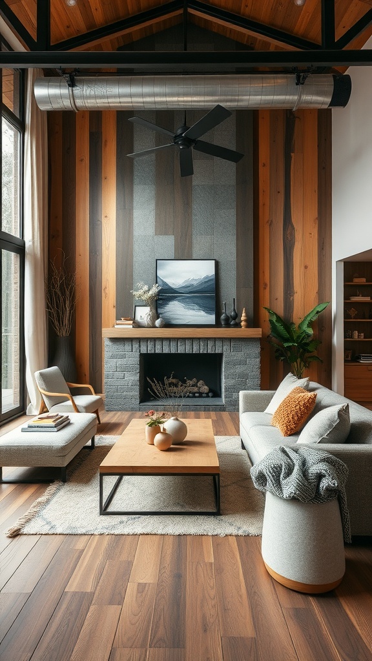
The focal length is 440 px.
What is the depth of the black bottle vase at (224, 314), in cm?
629.3
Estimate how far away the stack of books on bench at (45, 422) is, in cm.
349.6
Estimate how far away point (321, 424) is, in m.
2.584
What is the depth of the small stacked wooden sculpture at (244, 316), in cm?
627.3
